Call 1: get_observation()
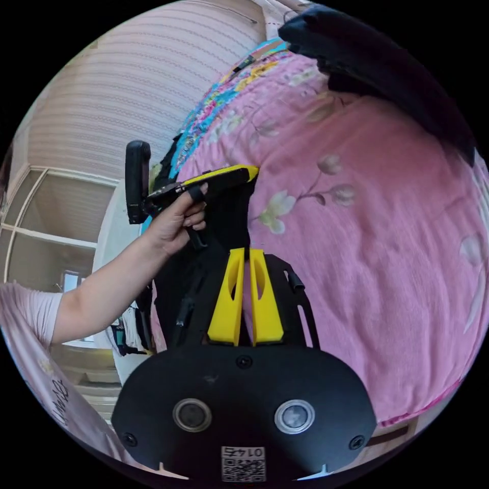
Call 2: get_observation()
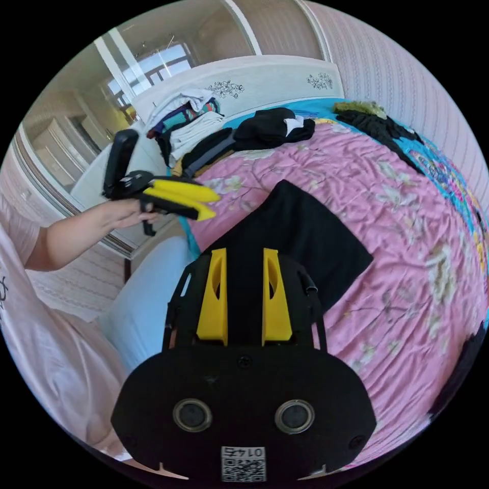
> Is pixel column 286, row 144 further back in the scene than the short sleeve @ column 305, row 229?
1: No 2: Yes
2
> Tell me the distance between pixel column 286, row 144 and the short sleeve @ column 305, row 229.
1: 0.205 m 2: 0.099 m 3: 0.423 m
3
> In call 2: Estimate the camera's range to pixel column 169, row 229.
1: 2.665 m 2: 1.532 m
2
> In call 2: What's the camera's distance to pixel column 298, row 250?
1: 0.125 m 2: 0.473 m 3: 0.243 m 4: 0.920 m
3
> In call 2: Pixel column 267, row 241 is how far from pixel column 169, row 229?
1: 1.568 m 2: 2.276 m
1
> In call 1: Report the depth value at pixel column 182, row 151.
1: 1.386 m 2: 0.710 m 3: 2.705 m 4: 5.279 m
2
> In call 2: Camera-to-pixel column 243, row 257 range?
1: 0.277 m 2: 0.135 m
1
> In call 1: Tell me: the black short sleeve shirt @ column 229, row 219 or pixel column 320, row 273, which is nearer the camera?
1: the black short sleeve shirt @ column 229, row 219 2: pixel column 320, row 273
2
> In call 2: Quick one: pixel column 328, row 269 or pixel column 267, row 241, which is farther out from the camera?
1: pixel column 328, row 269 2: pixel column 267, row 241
2
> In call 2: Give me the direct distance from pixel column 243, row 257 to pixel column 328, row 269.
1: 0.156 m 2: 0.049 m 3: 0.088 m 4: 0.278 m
1
